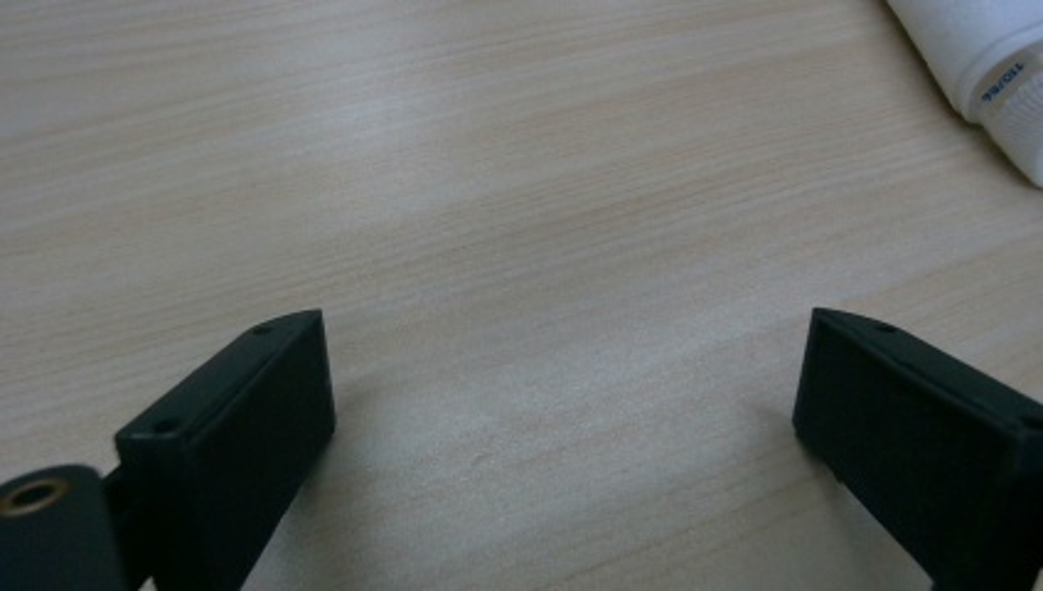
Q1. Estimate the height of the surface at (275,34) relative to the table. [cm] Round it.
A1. 0 centimetres

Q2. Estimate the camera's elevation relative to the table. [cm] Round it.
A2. 10 centimetres

